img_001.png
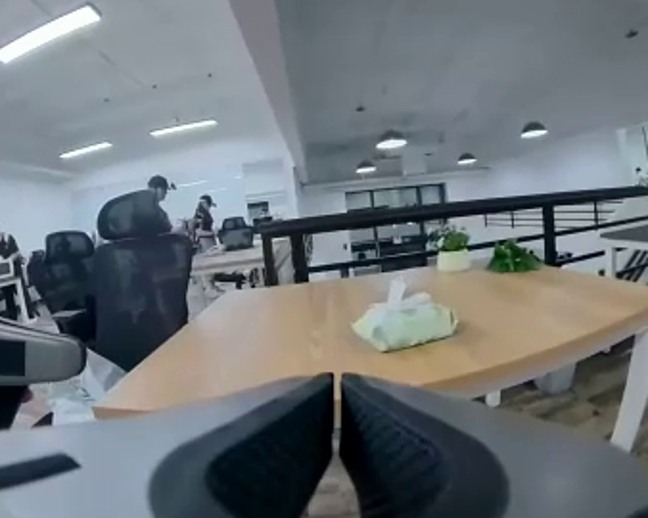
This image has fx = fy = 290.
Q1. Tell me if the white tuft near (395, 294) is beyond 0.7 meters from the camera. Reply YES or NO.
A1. NO

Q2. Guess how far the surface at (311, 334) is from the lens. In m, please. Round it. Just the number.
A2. 0.6

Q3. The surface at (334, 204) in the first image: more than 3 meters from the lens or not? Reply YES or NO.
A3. YES

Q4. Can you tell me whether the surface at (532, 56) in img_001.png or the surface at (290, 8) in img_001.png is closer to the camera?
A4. surface at (290, 8) in img_001.png

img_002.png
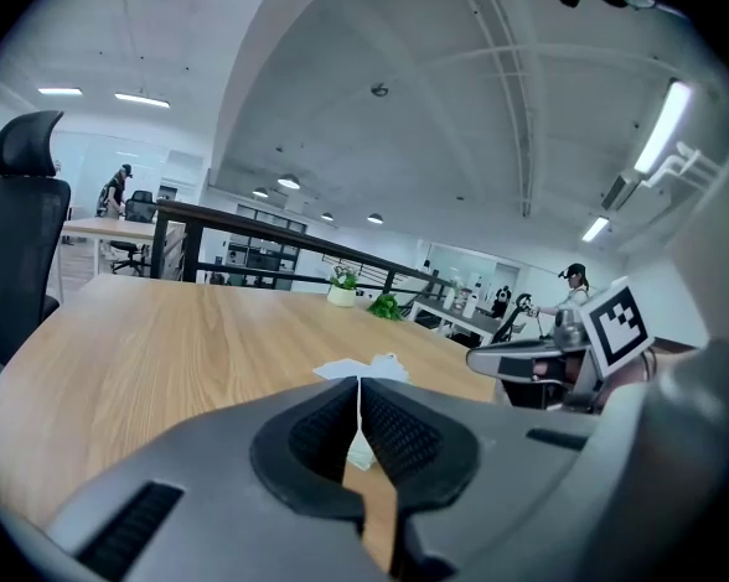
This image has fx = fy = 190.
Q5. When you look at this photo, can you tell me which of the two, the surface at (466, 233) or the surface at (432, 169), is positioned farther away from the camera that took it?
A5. surface at (466, 233)

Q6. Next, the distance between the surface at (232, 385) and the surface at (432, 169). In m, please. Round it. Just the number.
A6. 4.9

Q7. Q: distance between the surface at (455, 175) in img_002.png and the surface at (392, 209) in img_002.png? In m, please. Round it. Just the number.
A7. 2.3

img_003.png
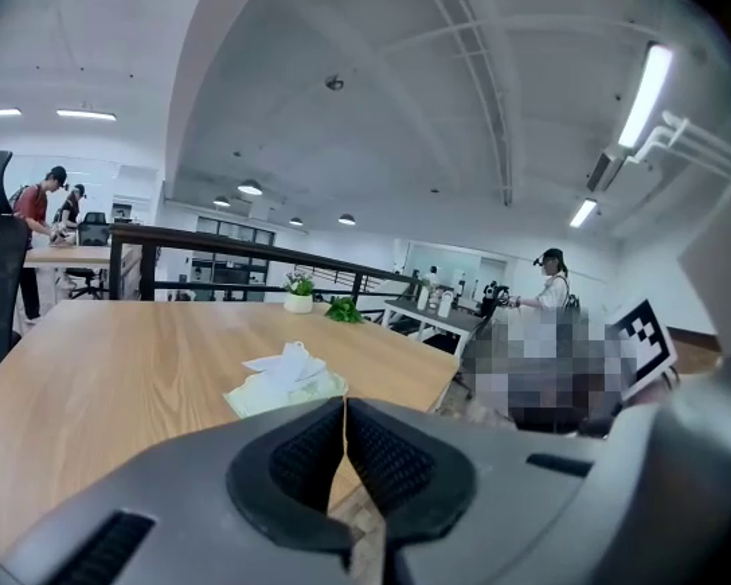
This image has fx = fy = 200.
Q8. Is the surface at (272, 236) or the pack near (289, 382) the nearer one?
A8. pack near (289, 382)

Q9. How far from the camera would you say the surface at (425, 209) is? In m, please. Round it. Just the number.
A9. 5.1

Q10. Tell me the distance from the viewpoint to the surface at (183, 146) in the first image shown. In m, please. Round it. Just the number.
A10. 5.2

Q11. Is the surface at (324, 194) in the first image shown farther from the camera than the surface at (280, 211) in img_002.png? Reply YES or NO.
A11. YES

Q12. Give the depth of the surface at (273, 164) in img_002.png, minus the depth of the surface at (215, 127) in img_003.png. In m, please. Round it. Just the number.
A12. 1.8

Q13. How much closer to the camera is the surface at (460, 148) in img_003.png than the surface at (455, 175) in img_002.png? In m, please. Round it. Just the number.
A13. 0.5

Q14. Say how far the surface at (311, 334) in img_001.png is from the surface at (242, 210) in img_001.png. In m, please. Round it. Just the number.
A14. 5.3

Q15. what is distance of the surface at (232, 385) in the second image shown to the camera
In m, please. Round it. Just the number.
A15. 0.2

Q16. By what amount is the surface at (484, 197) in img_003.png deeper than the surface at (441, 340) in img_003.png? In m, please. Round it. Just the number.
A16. 2.4

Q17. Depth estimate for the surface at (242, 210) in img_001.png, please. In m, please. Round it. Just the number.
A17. 5.6

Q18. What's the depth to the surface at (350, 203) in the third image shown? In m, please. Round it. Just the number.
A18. 6.0

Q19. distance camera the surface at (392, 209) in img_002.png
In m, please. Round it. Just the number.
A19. 5.6

